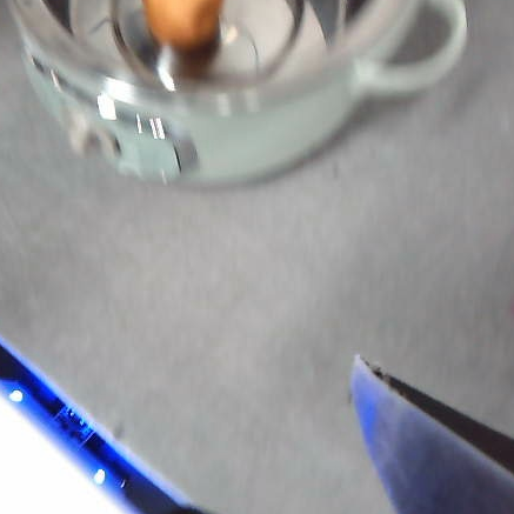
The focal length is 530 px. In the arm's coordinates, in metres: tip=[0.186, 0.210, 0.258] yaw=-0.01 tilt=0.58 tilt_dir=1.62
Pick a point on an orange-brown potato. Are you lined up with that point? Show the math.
Orange-brown potato: pixel (184, 15)
Spot straight below the gripper: (189, 378)
Offset right in the picture ≈ -0.005 m
Offset up in the picture ≈ 0.219 m
Picture right, in the arm's axes = (cos(yaw), sin(yaw)) = (cos(-0.01), sin(-0.01)) = (1.000, -0.010)
Picture up, in the arm's axes = (-sin(yaw), cos(yaw)) = (0.010, 1.000)
Move = offset right * picture right + offset up * picture up = -0.005 * (1.000, -0.010) + 0.219 * (0.010, 1.000) = (-0.003, 0.219) m
New position = tip + move = (0.186, 0.210) + (-0.003, 0.219) = (0.183, 0.429) m
Distance to move = sqrt((-0.003)^2 + 0.219^2) = 0.219 m
Lined up (within 0.02 m)? 0.219 >= 0.02, so no
